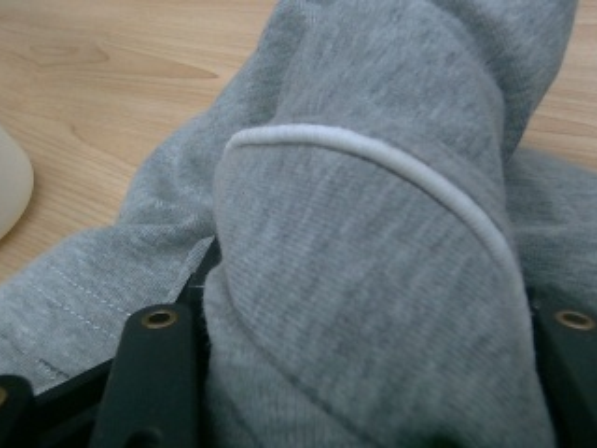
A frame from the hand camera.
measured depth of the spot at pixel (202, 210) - 12.8 centimeters
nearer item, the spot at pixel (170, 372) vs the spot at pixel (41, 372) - The spot at pixel (170, 372)
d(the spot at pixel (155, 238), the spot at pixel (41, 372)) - 4.4 centimeters
